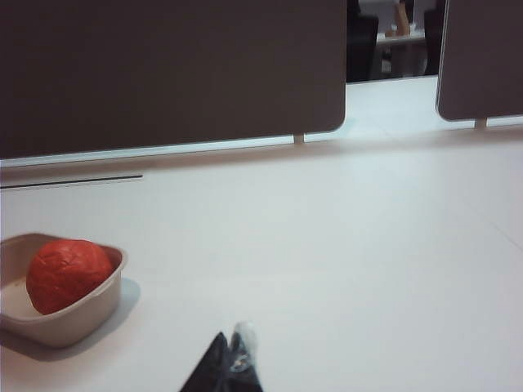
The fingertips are 18cm off the table.
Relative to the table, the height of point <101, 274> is 5cm.
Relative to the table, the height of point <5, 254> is 4cm.
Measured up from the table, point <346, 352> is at 0cm.
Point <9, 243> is 4cm above the table.
